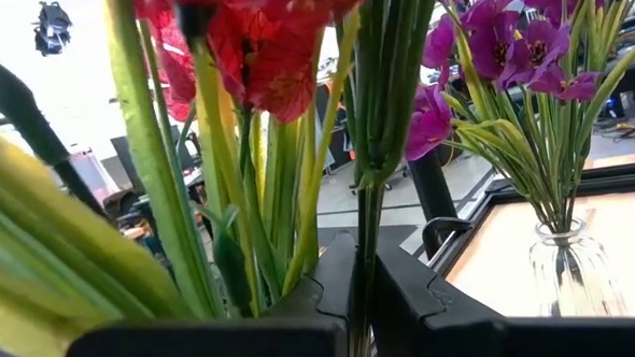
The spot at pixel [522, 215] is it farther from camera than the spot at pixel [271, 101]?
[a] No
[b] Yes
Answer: [b] Yes
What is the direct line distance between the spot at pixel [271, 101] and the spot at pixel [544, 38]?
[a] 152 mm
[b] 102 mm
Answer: [a] 152 mm
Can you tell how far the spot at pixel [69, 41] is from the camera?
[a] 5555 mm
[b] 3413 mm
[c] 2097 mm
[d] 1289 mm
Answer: [b] 3413 mm
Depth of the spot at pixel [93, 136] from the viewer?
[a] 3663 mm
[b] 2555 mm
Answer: [a] 3663 mm
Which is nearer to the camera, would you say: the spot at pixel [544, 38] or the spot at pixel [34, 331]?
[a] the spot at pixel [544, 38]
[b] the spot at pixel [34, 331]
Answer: [b] the spot at pixel [34, 331]
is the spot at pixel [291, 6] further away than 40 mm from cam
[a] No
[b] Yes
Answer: [b] Yes
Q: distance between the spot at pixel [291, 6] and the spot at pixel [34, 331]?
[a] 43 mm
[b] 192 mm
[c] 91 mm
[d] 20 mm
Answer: [c] 91 mm
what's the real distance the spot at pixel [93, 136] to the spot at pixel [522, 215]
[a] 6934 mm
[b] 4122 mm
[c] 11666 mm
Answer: [b] 4122 mm
